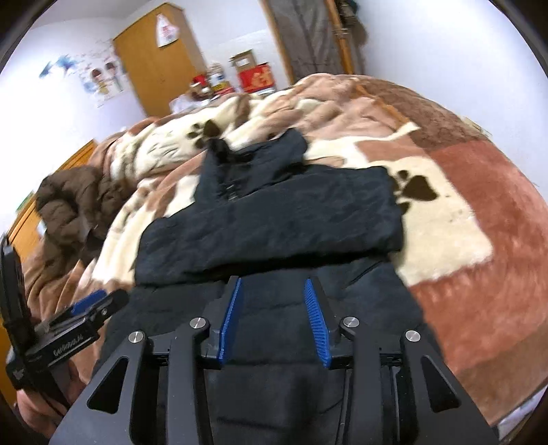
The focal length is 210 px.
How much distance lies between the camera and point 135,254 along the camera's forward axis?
48.7 cm

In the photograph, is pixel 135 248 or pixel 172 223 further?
pixel 135 248

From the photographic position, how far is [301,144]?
0.39m

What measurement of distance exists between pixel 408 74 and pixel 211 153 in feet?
6.09

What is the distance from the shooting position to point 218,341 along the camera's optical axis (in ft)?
0.22

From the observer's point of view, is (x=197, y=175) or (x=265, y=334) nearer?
(x=265, y=334)

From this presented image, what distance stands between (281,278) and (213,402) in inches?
7.36

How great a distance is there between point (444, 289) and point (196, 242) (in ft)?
1.30

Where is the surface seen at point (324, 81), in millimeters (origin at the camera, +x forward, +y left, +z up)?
(674, -206, 597)

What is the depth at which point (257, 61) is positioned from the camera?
2.03 metres

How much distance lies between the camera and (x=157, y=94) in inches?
70.76

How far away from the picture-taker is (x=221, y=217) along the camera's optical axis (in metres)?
0.36

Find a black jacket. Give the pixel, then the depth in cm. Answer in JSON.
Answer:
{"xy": [274, 219], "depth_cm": 30.2}

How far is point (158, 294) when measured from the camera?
1.028 feet

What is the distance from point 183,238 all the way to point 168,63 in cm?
240.6

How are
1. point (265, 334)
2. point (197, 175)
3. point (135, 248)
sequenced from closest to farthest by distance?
point (265, 334), point (135, 248), point (197, 175)

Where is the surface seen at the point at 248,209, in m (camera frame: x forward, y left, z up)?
(0.334, 0.039, 0.032)

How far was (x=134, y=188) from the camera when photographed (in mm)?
744
